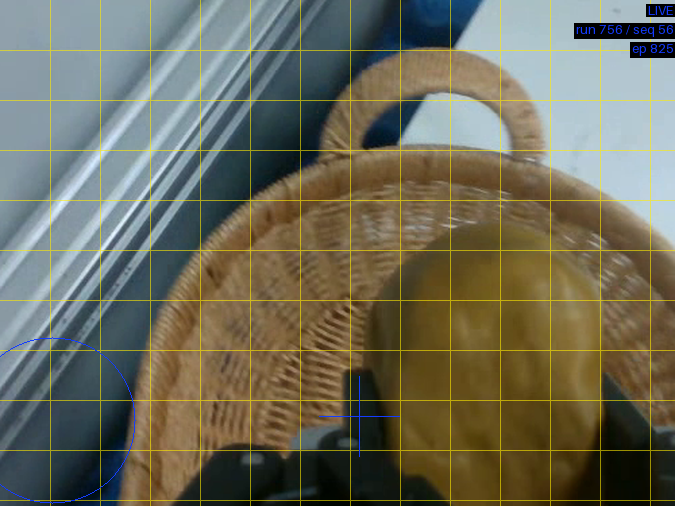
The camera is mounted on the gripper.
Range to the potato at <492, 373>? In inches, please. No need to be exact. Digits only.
6

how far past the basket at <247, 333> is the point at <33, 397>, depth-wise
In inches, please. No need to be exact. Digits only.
5

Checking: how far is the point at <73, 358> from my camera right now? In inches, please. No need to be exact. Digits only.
22

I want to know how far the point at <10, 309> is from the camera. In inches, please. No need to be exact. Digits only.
20

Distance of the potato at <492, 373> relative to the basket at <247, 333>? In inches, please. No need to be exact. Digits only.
10

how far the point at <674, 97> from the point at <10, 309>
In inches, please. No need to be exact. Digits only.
17

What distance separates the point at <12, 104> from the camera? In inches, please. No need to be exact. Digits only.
20

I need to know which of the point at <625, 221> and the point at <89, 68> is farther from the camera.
point at <89, 68>

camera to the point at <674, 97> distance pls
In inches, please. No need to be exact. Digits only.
20

